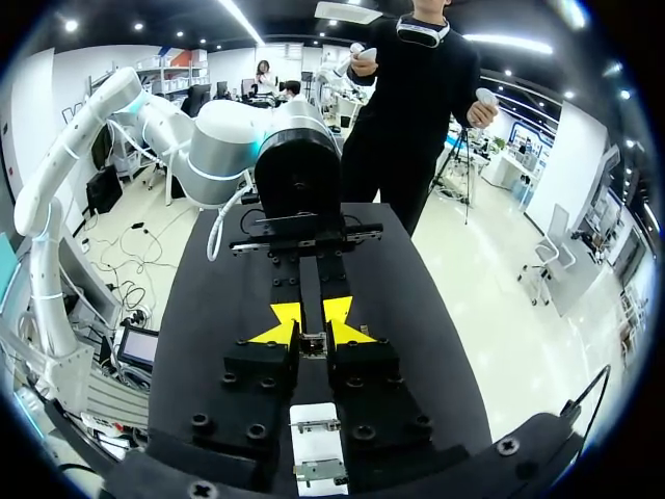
Would you say pixel [207, 361] or pixel [224, 313] is farther from the camera?
pixel [224, 313]
is pixel [159, 325] further away than 2 m from cam
No
Report the depth value at pixel [456, 114]. [metres] Just the number.
0.595
For pixel [137, 287] and pixel [317, 383], which is farther from the camera?
pixel [137, 287]
